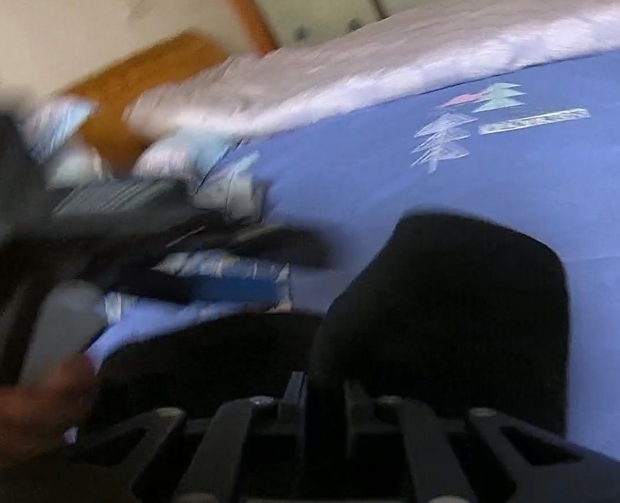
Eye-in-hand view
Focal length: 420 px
Depth of the surface at (263, 155) minus depth of the surface at (368, 166)? Report lengths in inches. Digits only.
14.6
between the surface at (443, 178) and the surface at (94, 2) which is further from camera
surface at (94, 2)
How far into the scene is the surface at (507, 211), counting from the camera? Report lengths in inches. Digits only.
17.0
i need the depth for the surface at (260, 110)
Report lengths in inches. Digits only.
47.1
camera to the surface at (344, 102) distance pls
Report lengths in inches. Digits only.
39.8
